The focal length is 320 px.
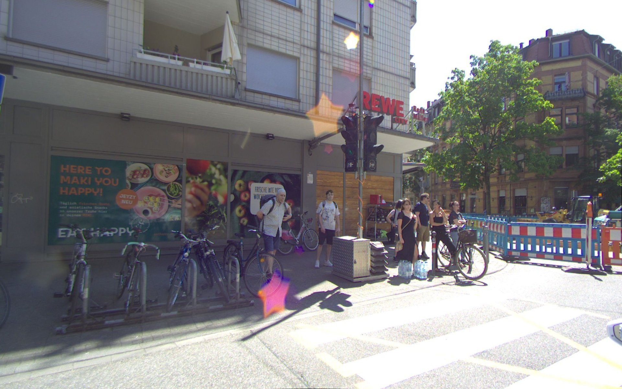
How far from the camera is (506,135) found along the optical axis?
30597 mm

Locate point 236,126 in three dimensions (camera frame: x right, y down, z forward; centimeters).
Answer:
(-219, -195, 914)

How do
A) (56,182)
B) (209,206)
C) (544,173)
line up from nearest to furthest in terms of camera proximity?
(56,182)
(209,206)
(544,173)

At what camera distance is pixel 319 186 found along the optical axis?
35.4 ft

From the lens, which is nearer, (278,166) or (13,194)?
(13,194)

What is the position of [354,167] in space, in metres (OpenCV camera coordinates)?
(0.86, -0.59, 6.65)

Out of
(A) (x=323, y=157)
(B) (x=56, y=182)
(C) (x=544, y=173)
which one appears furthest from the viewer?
(C) (x=544, y=173)

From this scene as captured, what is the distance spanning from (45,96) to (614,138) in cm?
3747

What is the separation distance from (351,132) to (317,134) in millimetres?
3474

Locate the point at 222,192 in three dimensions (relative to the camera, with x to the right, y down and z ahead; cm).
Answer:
(-260, -13, 914)

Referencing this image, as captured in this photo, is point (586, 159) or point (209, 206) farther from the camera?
point (586, 159)

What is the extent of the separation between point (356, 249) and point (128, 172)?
19.3 ft

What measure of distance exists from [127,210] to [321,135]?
585 cm

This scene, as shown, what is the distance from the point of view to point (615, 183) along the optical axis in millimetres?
25348

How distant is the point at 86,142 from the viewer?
748 cm

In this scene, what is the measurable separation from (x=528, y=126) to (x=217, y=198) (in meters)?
29.4

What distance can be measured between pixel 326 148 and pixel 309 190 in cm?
160

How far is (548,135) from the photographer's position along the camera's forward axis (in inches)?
1221

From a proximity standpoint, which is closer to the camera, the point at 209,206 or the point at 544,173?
the point at 209,206

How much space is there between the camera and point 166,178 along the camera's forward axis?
8.35 m

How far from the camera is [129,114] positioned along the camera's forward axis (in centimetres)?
784

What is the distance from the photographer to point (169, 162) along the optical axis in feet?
27.5

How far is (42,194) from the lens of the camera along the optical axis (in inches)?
278
